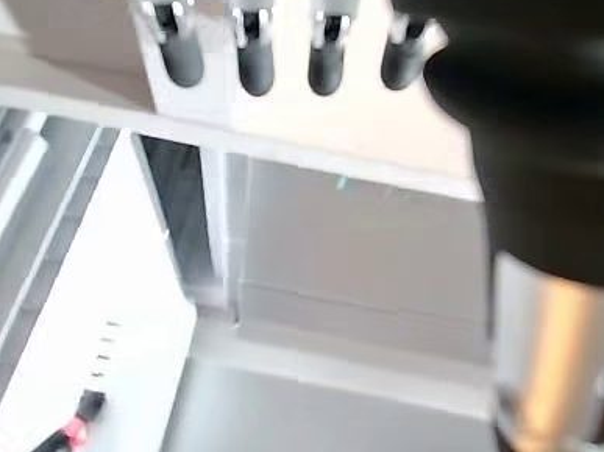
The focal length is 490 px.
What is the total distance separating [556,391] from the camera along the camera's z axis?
81 mm

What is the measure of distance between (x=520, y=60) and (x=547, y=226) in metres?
0.02

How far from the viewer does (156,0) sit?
0.12 metres

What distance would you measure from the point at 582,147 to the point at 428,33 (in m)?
0.10

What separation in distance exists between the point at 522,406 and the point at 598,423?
12 millimetres

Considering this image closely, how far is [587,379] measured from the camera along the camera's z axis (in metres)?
0.08

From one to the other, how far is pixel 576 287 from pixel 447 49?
3.8cm

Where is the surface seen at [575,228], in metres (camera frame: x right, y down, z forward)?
(0.035, 0.000, 0.063)

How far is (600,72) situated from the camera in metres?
0.05

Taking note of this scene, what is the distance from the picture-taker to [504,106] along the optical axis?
6.0 cm

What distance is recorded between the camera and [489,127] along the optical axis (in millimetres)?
63

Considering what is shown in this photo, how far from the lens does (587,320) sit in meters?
0.07

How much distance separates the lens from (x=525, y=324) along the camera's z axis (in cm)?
7.9

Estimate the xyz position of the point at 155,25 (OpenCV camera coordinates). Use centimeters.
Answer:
(-4.0, -5.5, 13.6)

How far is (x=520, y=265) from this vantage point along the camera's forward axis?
73mm

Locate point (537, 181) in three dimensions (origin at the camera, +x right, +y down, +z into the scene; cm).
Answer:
(3.0, -0.6, 6.2)
